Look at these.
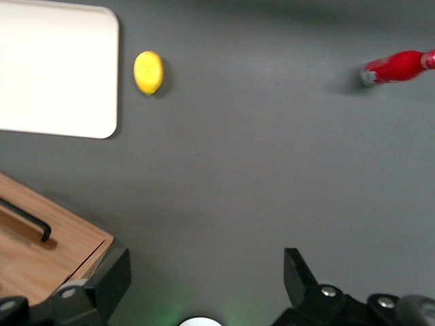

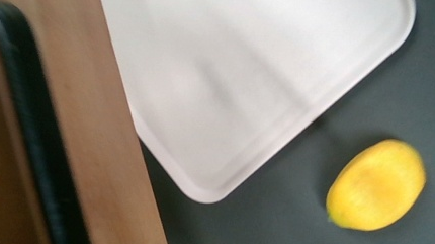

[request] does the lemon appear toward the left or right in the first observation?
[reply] left
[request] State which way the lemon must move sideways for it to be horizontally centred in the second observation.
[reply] left
